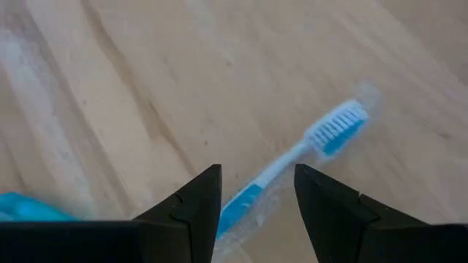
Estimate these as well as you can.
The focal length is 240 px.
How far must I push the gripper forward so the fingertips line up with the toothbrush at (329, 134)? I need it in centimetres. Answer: 1.7
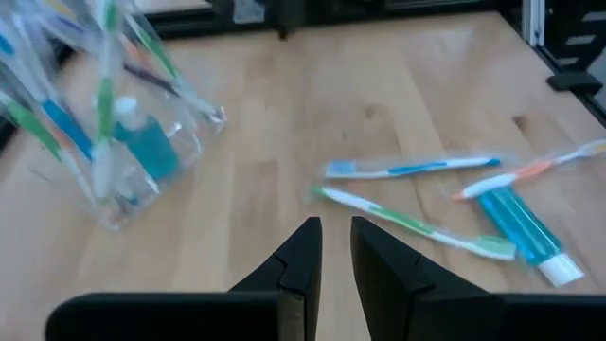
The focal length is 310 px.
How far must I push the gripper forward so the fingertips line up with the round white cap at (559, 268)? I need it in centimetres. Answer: 10.0
